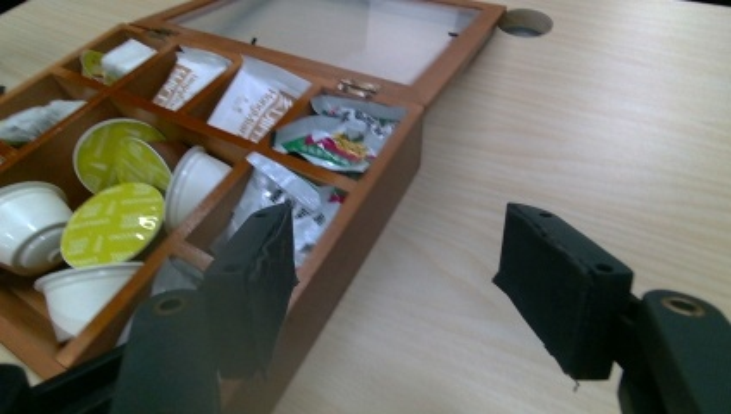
- Which of the spot at pixel (706, 183) and the capsules seen at (111, 225) is the camera farther from?
= spot at pixel (706, 183)
- Is the spot at pixel (614, 230) nearer than 30 cm to the camera or not? Write 1 for yes and 0 for no.
= 1
- How much distance separates the camera from the spot at pixel (726, 204), in centimeters?
= 21.8
- Which object, the spot at pixel (318, 213) or the spot at pixel (188, 354), has more distance to the camera?
= spot at pixel (318, 213)
- what depth is the spot at pixel (712, 54) at
Measure in centimeters.
= 29.3
- What is the distance between the camera and the spot at pixel (37, 269), in centimeters?
= 20.4
